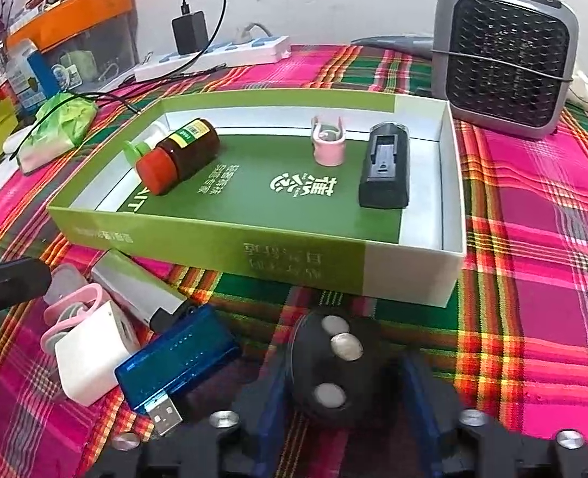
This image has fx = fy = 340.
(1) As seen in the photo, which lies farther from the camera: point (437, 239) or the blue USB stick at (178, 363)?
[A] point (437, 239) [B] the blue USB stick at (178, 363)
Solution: [A]
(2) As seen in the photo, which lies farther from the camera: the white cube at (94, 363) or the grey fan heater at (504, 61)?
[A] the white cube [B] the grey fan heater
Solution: [B]
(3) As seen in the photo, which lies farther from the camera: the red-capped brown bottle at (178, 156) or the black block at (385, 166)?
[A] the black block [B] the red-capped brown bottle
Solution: [B]
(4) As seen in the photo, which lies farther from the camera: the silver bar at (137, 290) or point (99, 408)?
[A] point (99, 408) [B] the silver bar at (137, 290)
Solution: [B]
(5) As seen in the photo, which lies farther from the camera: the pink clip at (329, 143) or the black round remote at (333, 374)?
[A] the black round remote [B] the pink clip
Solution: [B]
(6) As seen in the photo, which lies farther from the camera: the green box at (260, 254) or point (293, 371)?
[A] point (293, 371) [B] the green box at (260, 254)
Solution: [B]
